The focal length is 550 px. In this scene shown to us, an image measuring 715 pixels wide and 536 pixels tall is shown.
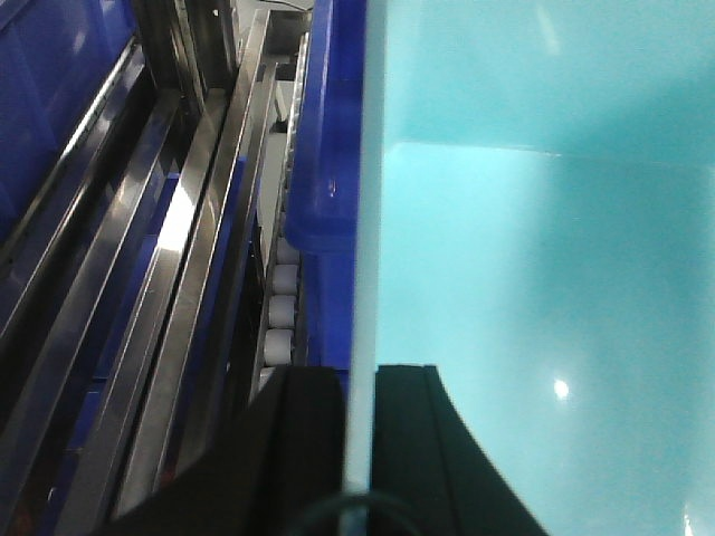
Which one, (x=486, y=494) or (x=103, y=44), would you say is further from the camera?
(x=103, y=44)

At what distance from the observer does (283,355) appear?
469 millimetres

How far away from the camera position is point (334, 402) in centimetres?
9.8

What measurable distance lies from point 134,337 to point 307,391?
0.36m

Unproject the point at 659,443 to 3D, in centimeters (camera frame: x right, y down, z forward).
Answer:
(11.3, 7.2, 20.0)

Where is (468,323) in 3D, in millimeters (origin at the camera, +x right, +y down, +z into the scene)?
(47, 30, 210)

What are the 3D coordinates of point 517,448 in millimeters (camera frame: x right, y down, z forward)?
(63, 74, 202)

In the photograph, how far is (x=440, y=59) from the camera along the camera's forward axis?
0.21m

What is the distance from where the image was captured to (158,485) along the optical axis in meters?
0.36

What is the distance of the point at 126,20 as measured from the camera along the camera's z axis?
74.1 centimetres

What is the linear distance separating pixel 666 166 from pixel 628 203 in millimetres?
27

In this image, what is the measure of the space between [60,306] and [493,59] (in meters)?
0.39

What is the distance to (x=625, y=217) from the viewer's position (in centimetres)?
22.0

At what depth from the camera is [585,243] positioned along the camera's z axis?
214 mm

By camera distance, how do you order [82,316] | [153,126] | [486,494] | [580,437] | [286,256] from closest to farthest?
1. [486,494]
2. [580,437]
3. [82,316]
4. [286,256]
5. [153,126]

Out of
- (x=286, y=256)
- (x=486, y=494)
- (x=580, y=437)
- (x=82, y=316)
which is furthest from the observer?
(x=286, y=256)

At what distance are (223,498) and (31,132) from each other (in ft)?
1.80

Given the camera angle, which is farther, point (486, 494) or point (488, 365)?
point (488, 365)

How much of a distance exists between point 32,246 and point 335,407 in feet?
1.47

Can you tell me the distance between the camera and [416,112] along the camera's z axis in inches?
9.33

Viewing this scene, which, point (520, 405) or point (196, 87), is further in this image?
point (196, 87)

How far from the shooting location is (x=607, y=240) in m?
0.21

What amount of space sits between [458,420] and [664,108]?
7.53 inches
